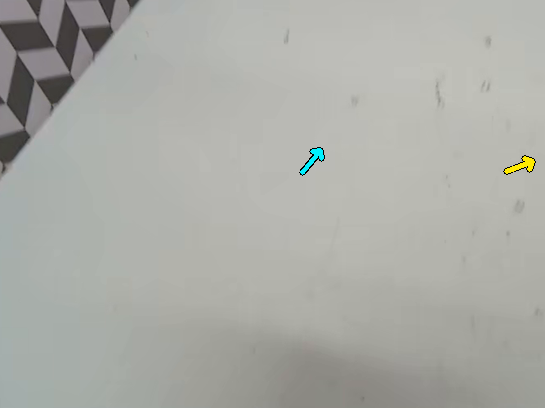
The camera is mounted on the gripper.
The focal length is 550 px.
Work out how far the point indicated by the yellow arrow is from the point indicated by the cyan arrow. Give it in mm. 100 millimeters
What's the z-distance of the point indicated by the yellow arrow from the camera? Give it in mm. 246 millimeters
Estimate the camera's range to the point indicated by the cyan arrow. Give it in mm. 274 millimeters
